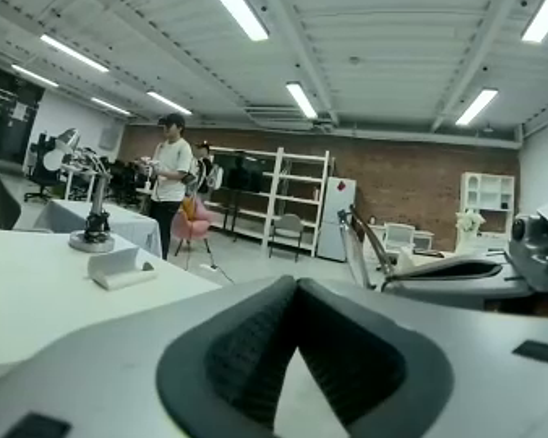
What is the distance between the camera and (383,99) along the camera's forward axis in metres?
3.523

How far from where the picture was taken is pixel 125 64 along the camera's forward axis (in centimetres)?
358.7

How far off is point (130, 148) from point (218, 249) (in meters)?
3.449

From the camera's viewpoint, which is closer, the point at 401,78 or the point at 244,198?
the point at 401,78

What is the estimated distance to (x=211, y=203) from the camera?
17.184ft

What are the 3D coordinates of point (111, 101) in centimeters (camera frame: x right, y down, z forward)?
(-373.1, -240.9, 451.4)

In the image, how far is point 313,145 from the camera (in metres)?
4.928

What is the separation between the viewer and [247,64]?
315.3 cm

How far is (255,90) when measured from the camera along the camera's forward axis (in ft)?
13.337

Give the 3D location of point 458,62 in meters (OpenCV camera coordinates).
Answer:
(2.243, -1.759, 2.059)

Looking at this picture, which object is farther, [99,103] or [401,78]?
[99,103]

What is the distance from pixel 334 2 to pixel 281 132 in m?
3.509

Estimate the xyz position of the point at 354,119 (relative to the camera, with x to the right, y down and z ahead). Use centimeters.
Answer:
(167.6, -202.2, 458.8)

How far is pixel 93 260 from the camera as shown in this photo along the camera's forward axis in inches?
22.10

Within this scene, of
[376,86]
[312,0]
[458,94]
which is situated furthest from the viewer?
[376,86]

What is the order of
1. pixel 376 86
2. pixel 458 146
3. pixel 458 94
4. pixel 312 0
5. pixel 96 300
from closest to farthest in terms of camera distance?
pixel 96 300
pixel 312 0
pixel 458 94
pixel 376 86
pixel 458 146

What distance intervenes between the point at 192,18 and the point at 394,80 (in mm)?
2880

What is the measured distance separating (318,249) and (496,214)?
359.5cm

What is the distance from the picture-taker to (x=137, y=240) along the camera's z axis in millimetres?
1817

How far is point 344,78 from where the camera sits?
3.085 metres

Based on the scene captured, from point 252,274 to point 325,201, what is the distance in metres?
2.070

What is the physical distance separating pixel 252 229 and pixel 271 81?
2.918 meters
